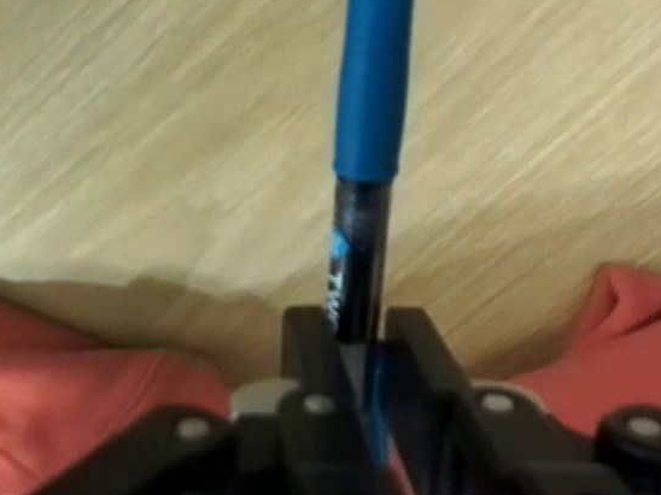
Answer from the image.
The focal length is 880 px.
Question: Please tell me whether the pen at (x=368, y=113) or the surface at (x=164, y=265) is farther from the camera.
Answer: The surface at (x=164, y=265).

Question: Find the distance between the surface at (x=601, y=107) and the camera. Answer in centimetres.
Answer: ~28.4cm.

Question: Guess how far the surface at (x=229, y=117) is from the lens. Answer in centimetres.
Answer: ~26.7cm.

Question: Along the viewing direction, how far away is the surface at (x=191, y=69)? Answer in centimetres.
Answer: ~25.8cm.

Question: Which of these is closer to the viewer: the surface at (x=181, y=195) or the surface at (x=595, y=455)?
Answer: The surface at (x=595, y=455).

